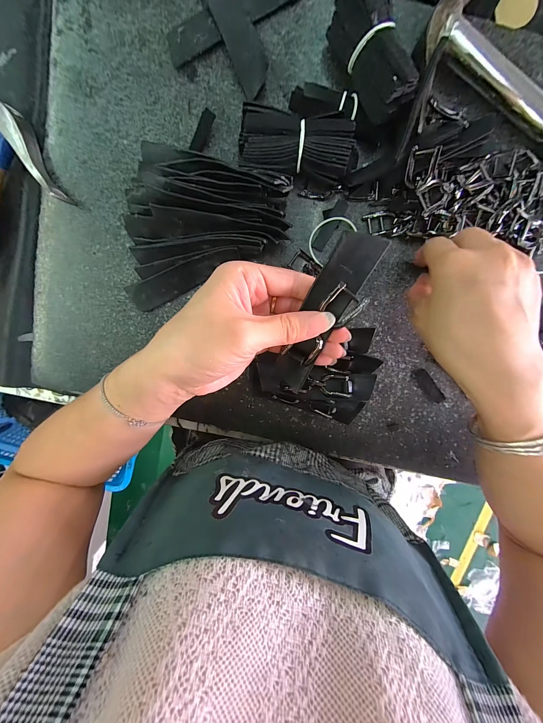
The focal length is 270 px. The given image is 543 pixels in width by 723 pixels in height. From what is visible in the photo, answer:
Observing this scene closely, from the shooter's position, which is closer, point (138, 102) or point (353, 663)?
point (353, 663)

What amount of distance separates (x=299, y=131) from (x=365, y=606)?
0.326 m

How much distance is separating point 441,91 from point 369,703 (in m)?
0.416

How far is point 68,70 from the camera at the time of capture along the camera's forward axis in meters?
0.231

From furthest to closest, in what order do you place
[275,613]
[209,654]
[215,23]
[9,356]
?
1. [9,356]
2. [215,23]
3. [275,613]
4. [209,654]

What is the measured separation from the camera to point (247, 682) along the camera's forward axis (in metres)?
0.123

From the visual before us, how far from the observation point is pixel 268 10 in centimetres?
21.8

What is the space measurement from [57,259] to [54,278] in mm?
19

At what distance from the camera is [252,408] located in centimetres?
29.0

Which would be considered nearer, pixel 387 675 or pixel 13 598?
pixel 387 675

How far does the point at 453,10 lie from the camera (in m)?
0.199

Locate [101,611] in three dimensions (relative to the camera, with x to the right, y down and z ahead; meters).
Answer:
(-0.087, 0.127, 0.136)

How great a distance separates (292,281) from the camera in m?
0.180

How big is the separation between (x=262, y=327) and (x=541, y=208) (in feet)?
0.938

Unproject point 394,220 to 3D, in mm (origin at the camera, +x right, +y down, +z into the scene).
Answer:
(114, -131, 248)

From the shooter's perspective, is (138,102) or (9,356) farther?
(9,356)

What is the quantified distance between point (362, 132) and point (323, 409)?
0.835ft

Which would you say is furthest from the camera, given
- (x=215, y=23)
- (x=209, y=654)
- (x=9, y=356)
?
(x=9, y=356)

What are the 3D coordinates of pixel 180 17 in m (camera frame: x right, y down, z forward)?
(-0.075, -0.285, 0.221)

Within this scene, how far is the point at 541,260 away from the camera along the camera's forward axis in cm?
25.4

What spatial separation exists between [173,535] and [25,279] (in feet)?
0.963

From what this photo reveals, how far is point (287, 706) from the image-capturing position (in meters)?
0.124

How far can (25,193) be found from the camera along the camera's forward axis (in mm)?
259
